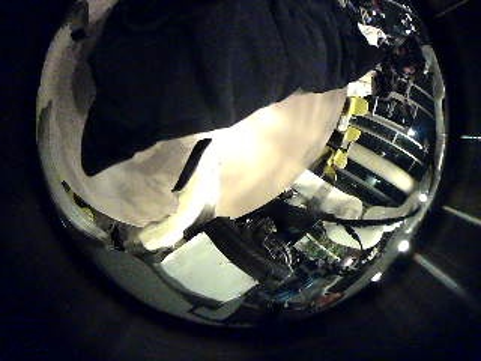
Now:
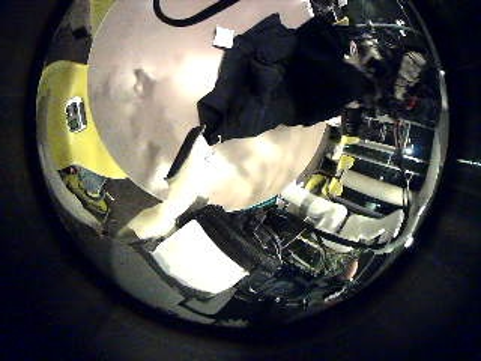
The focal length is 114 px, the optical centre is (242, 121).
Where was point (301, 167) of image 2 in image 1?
[314, 154]
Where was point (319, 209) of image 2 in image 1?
[335, 205]
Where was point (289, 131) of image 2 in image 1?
[308, 103]
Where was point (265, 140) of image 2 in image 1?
[267, 123]
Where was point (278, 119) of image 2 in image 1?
[294, 80]
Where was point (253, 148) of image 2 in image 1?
[243, 141]
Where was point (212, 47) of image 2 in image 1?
out of view
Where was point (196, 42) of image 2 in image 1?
out of view
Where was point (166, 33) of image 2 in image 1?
out of view
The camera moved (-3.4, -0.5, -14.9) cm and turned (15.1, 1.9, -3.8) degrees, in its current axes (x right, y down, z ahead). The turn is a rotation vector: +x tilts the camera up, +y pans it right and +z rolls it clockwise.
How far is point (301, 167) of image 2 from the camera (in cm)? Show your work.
In image 1: (314, 154)
Lens distortion: too large to triangulate
Estimated depth ≈ 43.3 cm
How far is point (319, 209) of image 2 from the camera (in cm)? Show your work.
In image 1: (335, 205)
Lens distortion: too large to triangulate
Estimated depth ≈ 31.8 cm
